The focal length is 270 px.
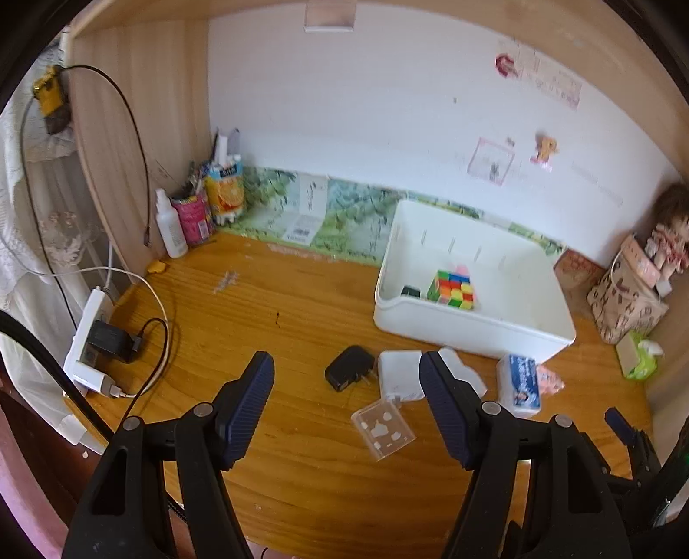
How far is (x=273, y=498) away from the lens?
0.648 ft

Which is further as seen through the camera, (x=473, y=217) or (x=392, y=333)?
(x=473, y=217)

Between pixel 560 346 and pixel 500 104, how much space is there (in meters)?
0.385

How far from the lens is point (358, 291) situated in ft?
1.368

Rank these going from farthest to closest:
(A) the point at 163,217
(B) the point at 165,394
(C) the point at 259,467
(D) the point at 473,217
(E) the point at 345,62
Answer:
(D) the point at 473,217 > (A) the point at 163,217 > (E) the point at 345,62 > (B) the point at 165,394 > (C) the point at 259,467

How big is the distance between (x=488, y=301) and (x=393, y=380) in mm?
259

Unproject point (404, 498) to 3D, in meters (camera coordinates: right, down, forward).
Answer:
(0.065, 0.233, 0.208)

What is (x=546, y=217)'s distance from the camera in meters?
0.405

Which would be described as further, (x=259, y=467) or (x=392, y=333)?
(x=392, y=333)

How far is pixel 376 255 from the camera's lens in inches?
18.95

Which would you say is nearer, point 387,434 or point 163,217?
point 387,434

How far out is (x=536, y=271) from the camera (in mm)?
424

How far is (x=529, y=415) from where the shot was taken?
0.258 m

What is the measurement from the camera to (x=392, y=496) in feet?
0.689

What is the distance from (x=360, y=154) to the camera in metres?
0.438

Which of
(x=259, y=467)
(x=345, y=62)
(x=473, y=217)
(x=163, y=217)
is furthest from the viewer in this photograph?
(x=473, y=217)

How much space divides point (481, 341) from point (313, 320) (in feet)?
0.769

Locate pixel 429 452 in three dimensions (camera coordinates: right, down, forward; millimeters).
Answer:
(98, 197, 248)

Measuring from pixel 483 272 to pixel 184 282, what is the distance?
1.816 feet

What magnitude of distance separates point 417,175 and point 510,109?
215 millimetres

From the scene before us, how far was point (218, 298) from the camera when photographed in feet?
1.242

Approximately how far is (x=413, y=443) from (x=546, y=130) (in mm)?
518

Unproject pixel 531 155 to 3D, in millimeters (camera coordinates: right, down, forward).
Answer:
(325, -219, 344)
